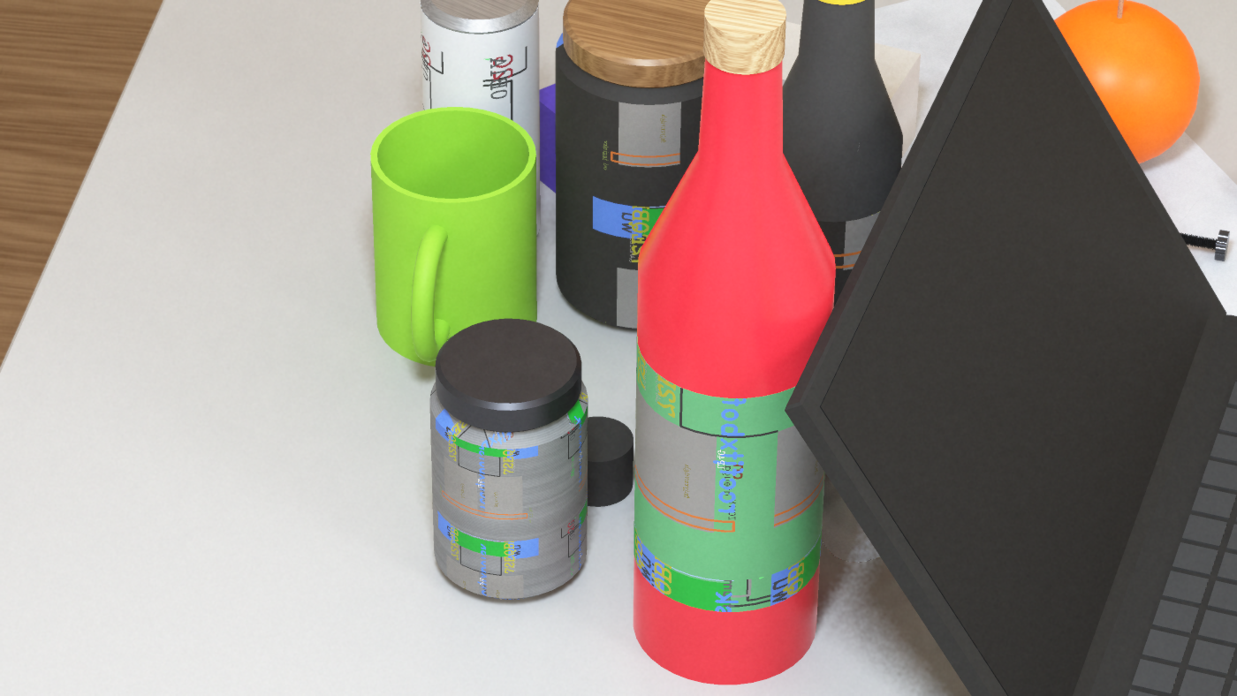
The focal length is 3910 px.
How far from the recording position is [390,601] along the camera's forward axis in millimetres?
1627

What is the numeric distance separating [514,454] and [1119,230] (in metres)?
0.305

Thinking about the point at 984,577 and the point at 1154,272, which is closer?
the point at 984,577

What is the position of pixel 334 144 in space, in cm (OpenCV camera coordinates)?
(-13.7, -9.8, 188.4)

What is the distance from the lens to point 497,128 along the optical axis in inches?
68.73

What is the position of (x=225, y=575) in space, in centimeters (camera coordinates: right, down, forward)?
(-16.5, 9.5, 163.9)

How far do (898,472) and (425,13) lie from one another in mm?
370

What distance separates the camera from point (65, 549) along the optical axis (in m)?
1.651

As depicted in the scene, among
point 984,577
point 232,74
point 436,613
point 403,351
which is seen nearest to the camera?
point 984,577

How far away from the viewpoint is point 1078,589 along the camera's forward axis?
1583 millimetres

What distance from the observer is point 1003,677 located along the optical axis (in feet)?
4.970

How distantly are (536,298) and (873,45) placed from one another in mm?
231

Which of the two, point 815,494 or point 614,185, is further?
point 614,185

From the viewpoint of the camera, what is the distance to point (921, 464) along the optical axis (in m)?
1.507

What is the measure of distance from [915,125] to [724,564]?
0.404 metres

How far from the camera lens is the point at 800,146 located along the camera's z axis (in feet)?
5.347

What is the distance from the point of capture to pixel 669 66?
66.13 inches
